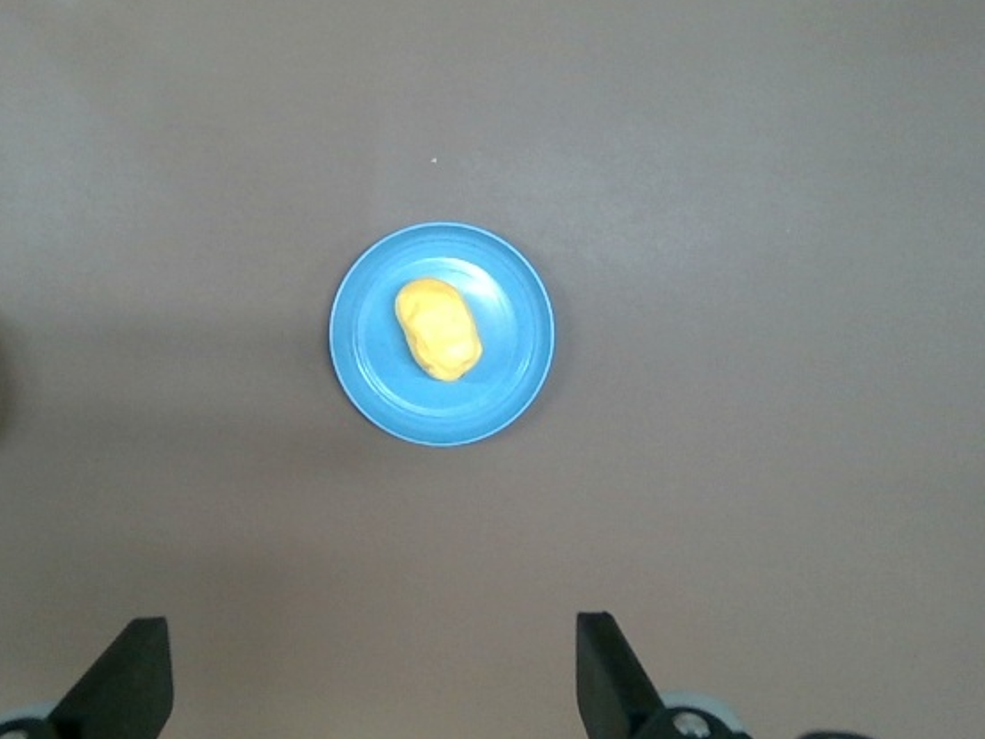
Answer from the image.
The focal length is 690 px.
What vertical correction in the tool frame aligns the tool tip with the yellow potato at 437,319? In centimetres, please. 5.8 cm up
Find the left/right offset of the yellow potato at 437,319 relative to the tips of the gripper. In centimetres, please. 2.9 cm to the right
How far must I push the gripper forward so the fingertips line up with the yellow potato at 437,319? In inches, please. 16.4 in
